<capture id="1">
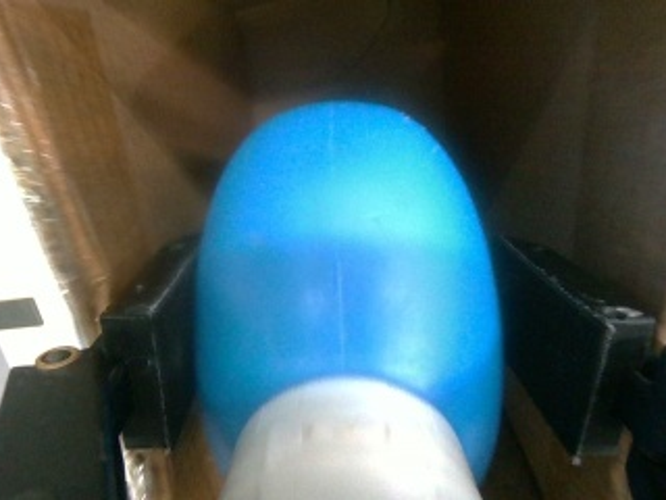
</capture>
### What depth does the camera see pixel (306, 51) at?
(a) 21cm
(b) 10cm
(a) 21cm

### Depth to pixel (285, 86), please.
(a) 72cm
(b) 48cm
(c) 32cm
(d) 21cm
(d) 21cm

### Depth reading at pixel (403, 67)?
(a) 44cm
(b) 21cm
(b) 21cm

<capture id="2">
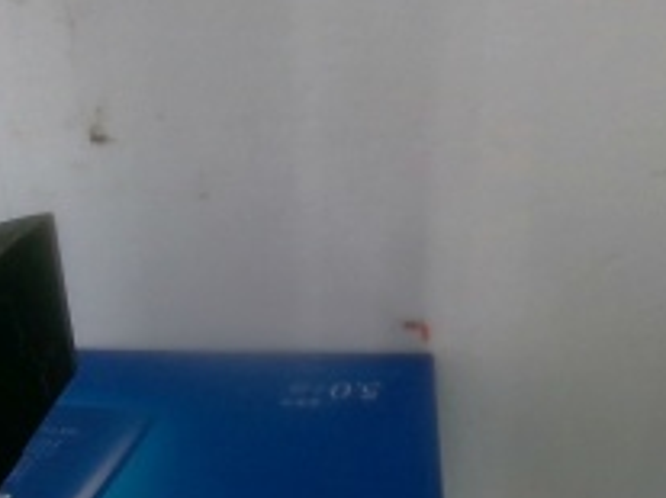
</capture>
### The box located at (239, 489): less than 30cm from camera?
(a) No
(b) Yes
(b) Yes

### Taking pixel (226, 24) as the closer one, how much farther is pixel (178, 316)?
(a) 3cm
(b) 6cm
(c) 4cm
(c) 4cm

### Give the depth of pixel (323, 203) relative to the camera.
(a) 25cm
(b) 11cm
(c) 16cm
(a) 25cm

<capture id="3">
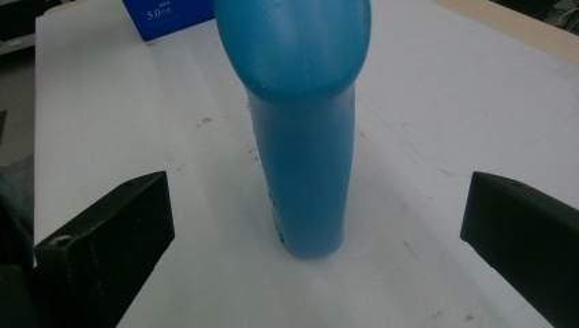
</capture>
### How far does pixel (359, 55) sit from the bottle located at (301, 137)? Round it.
3cm

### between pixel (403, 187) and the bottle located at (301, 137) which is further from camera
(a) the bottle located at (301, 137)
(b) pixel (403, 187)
(b) pixel (403, 187)

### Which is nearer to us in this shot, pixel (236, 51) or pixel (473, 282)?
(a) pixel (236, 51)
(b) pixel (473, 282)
(a) pixel (236, 51)

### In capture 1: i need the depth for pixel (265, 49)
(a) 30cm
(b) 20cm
(b) 20cm

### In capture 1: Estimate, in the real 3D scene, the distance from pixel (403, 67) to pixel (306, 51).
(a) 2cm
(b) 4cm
(b) 4cm

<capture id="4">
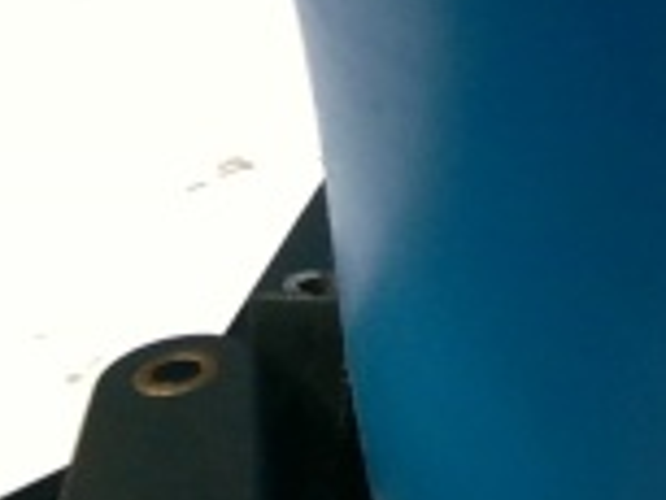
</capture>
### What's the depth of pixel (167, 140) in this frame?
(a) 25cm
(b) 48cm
(a) 25cm

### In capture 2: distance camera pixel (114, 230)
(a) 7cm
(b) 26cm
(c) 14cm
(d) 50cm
(b) 26cm

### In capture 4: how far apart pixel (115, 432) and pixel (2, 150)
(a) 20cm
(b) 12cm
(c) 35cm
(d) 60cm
(a) 20cm

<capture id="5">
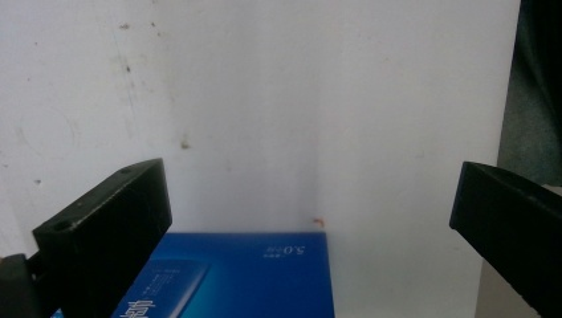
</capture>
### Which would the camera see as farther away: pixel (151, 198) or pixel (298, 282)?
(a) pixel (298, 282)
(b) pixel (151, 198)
(a) pixel (298, 282)

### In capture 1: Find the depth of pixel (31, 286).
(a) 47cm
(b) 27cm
(b) 27cm

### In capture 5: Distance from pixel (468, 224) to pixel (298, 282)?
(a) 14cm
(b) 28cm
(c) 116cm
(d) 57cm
(a) 14cm

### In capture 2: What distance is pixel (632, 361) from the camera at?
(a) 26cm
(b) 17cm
(a) 26cm

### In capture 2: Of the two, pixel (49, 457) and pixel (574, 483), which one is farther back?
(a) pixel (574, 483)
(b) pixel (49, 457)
(a) pixel (574, 483)

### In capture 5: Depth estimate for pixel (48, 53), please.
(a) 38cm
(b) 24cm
(b) 24cm

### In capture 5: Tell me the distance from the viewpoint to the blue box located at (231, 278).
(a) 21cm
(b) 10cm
(a) 21cm

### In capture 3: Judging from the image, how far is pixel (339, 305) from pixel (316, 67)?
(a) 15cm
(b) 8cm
(a) 15cm

